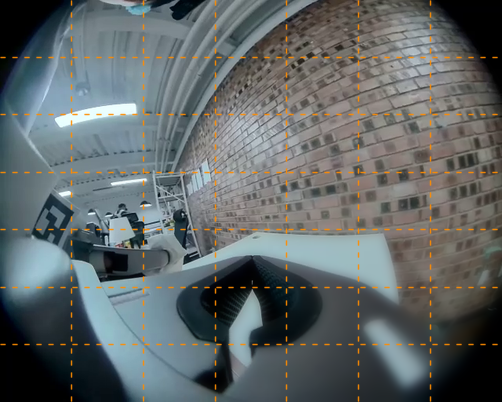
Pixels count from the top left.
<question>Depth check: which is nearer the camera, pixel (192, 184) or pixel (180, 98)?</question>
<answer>pixel (180, 98)</answer>
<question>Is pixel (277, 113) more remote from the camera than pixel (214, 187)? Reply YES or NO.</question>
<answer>NO</answer>
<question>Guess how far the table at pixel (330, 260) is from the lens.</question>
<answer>roughly 349 mm</answer>
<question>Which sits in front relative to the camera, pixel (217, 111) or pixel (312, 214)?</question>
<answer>pixel (312, 214)</answer>
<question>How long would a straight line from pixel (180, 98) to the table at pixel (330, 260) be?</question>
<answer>roughly 2158 mm</answer>
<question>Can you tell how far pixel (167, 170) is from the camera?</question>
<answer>roughly 3398 mm</answer>
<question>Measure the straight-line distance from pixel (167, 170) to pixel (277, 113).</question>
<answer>roughly 4096 mm</answer>
